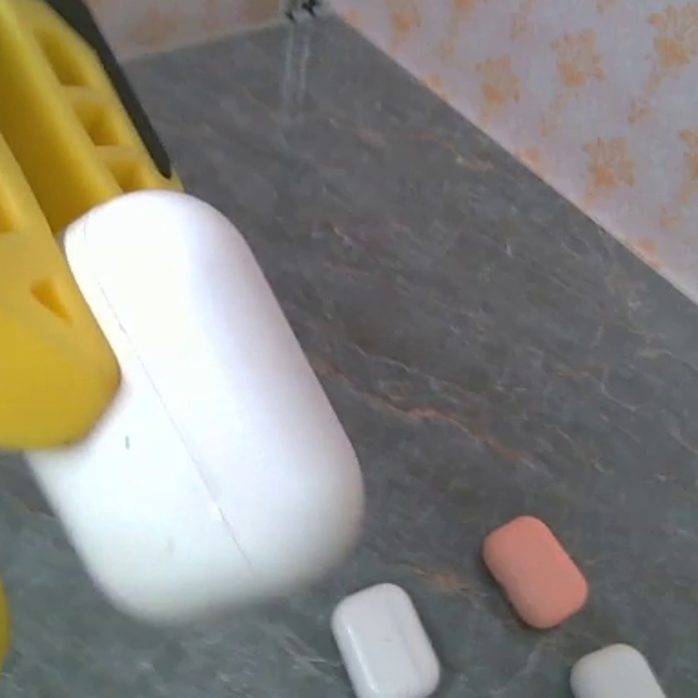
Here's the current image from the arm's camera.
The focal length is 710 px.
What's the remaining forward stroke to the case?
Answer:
I'd say 0.010 metres.
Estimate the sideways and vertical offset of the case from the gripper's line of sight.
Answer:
Translate 0.020 metres to the left and 0.021 metres up.
